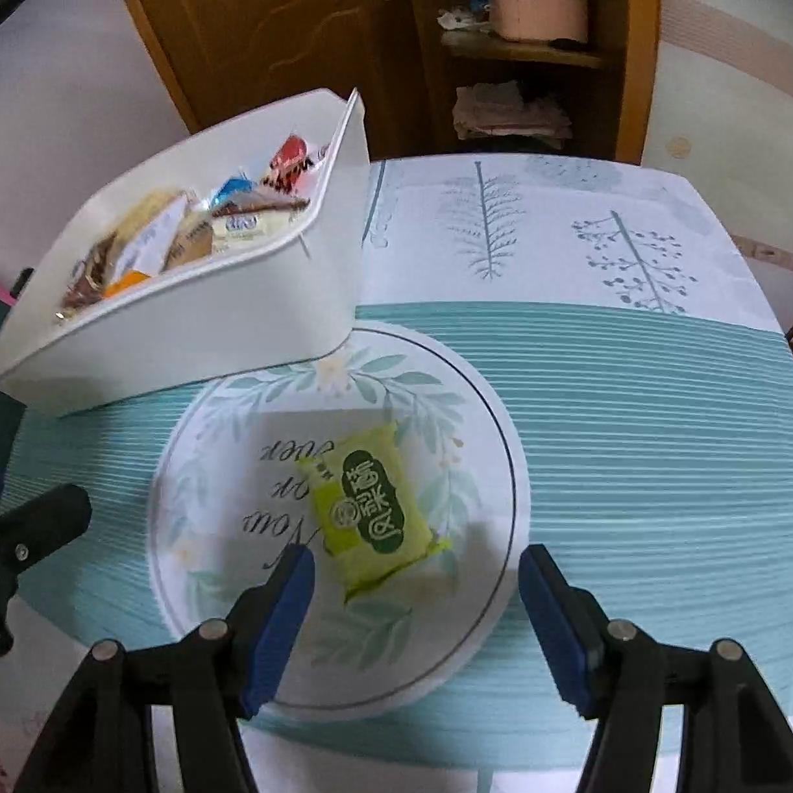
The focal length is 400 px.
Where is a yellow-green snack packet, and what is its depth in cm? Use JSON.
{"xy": [376, 531], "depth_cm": 14.8}
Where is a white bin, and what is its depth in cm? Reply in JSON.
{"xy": [276, 303], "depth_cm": 15.7}
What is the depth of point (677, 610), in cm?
13.1
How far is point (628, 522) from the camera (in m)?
0.151
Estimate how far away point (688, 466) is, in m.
0.154
